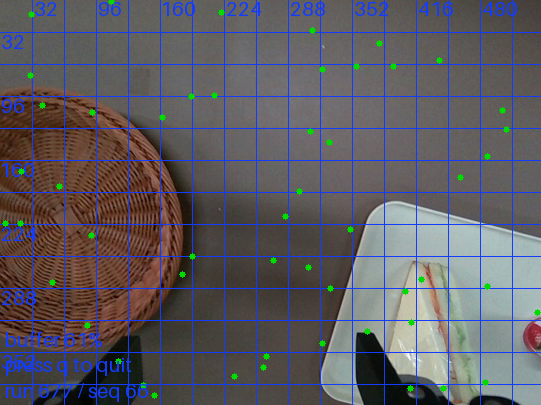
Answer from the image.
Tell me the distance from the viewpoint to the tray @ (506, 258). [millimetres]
431
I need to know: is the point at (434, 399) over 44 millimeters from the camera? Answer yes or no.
yes
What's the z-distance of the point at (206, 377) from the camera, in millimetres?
475
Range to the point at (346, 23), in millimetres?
407
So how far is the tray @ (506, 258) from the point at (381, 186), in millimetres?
173
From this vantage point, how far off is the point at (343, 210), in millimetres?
436
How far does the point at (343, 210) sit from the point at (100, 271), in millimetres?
307
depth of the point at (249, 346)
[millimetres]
466
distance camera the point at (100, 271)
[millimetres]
447
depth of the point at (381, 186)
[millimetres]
430
